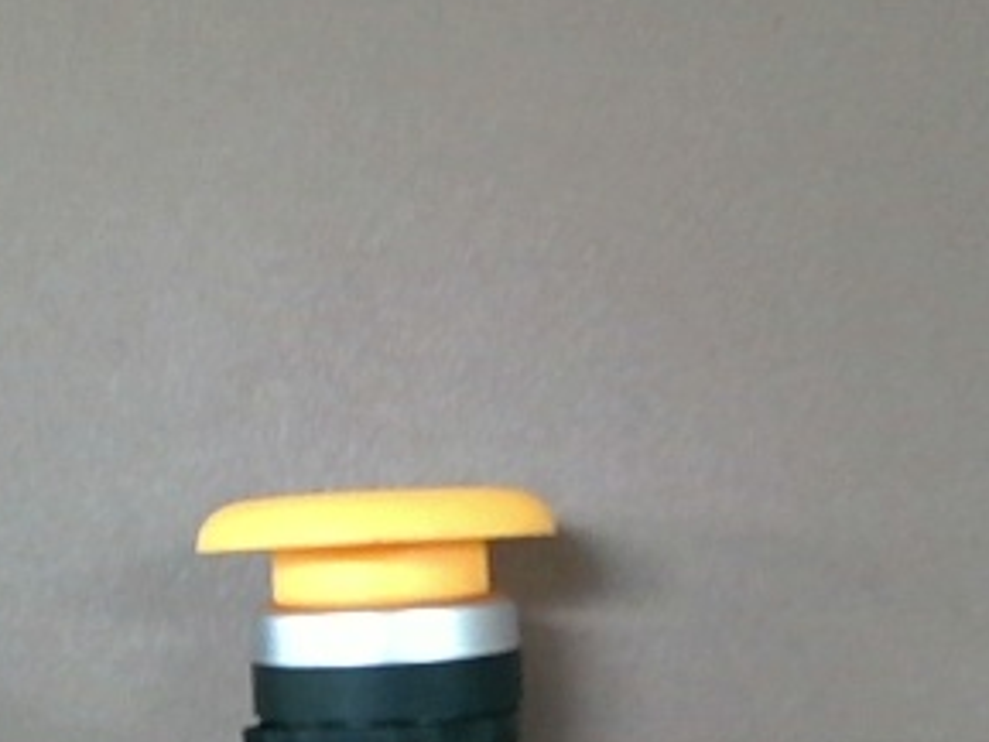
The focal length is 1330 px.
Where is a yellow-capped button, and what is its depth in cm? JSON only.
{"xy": [354, 548], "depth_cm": 13.9}
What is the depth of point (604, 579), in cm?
17.0
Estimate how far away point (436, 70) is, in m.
0.18
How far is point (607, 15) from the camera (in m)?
0.18
